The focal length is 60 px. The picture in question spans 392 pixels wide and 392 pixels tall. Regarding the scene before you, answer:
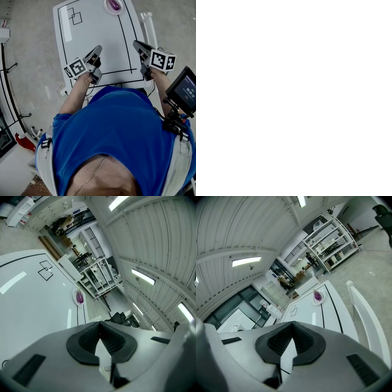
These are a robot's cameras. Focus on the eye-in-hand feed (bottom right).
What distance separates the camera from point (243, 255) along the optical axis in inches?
52.87

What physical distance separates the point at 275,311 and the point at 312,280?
2.299 meters

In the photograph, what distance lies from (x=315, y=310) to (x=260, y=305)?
309.7 centimetres

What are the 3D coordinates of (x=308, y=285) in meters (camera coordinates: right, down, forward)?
(0.205, -0.114, 0.784)

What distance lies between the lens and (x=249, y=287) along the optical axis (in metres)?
2.766

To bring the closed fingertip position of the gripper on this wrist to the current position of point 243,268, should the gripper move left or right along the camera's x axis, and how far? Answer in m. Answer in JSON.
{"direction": "left", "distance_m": 2.081}

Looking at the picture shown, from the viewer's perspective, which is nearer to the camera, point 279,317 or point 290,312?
point 290,312

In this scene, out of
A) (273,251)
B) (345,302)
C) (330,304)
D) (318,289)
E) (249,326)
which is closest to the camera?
(330,304)

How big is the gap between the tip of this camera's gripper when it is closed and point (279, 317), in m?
2.713

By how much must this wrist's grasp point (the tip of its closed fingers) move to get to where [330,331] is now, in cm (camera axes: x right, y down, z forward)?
(5.9, -0.2, -4.4)

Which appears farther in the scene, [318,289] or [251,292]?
[251,292]

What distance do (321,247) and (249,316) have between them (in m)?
4.360

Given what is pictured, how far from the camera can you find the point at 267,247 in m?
2.019

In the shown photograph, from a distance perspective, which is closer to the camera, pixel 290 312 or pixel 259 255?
pixel 290 312

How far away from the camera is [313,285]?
2.521 feet

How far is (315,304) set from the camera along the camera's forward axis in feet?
1.281

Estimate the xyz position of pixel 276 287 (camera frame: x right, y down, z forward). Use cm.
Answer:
(-101.3, -39.9, 333.9)

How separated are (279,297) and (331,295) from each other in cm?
294.7

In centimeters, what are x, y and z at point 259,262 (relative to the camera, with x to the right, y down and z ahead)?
(-172.0, -159.6, 247.7)

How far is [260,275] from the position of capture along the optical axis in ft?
10.832

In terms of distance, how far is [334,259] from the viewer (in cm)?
195.5

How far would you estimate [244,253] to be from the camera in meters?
1.317

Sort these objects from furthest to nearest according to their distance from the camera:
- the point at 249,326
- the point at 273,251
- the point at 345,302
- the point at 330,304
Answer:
the point at 273,251 > the point at 249,326 > the point at 345,302 > the point at 330,304

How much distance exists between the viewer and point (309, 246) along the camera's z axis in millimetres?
1891

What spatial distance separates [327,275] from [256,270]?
3557 millimetres

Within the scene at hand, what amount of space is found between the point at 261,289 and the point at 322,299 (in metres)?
3.069

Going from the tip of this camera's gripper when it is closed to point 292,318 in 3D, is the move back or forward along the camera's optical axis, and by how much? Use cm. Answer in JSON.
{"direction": "forward", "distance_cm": 38.5}
